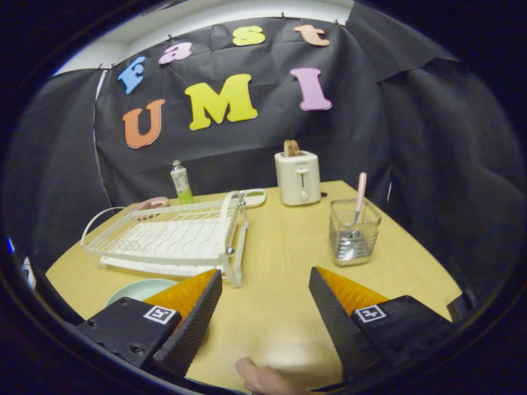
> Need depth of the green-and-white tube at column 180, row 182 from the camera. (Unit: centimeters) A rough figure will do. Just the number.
60
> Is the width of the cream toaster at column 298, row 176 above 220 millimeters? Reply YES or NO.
NO
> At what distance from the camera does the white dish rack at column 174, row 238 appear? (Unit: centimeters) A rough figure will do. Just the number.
43
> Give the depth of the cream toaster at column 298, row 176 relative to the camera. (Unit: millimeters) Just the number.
517
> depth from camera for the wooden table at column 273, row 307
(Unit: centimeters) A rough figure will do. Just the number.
21
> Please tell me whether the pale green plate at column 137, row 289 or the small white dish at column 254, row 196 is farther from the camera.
small white dish
